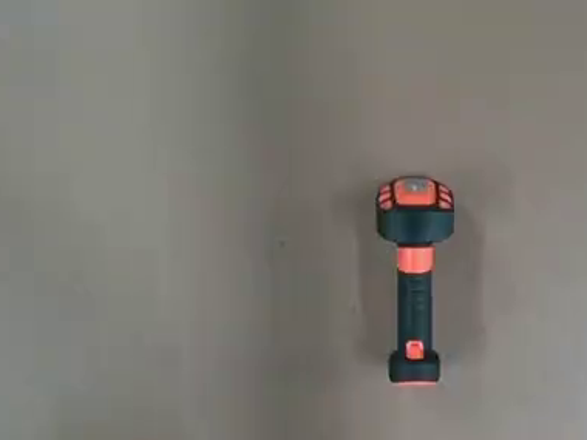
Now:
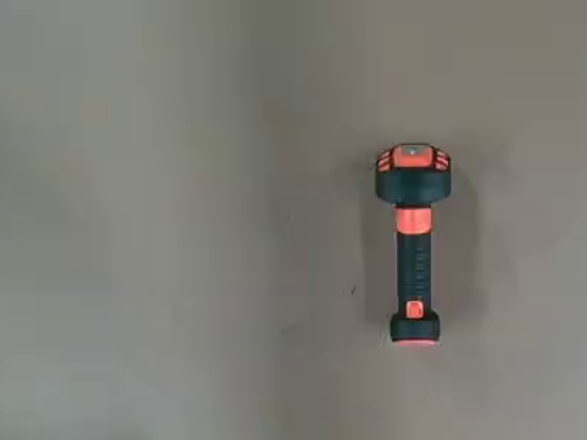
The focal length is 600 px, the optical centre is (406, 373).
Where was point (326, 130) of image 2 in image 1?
[325, 161]
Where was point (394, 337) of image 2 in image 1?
[394, 378]
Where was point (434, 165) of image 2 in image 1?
[437, 204]
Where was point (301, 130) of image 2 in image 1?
[299, 160]
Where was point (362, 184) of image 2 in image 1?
[360, 216]
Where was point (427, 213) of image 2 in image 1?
[428, 252]
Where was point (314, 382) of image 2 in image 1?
[308, 418]
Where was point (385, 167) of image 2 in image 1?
[386, 204]
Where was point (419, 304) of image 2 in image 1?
[419, 345]
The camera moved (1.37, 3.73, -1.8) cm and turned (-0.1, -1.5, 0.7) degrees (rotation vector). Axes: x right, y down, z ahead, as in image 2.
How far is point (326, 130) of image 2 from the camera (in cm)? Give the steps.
In image 1: (325, 161)
Lens distortion: small
Without the rotation = (325, 161) rotated by (0.1, 1.5, -0.7) degrees = (338, 161)
Disparity in y = 161 − 130 = 31 px
Pixels from centre = 161 − 373 = -212 px
Depth = (focal length × move down − pixels from centre × move ahead) / disparity = (600 × 3.73 − (-212) × (-1.8)) / 31 = (2238 − 381.6) / 31 = 1856.4 / 31 = 59.9 cm
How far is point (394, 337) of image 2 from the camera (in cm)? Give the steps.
In image 1: (394, 378)
Lens distortion: small
Without the rotation = (394, 378) rotated by (0.1, 1.5, -0.7) degrees = (410, 377)
Disparity in y = 377 − 337 = 40 px
Pixels from centre = 377 − 373 = 4 px
Depth = (focal length × move down − pixels from centre × move ahead) / disparity = (600 × 3.73 − 4 × (-1.8)) / 40 = (2238 − (-7.2)) / 40 = 2245.2 / 40 = 56.1 cm
